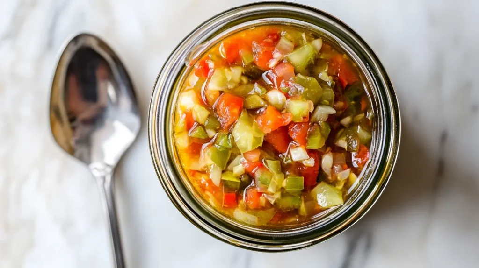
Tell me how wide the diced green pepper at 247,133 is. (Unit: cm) 1.0 cm
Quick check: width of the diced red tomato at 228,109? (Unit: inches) 0.4 in
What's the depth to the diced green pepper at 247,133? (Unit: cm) 23.2 cm
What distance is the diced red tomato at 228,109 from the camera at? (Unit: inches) 9.3 in
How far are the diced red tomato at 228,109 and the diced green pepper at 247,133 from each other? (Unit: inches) 0.5 in
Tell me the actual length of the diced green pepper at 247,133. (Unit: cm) 1.4 cm
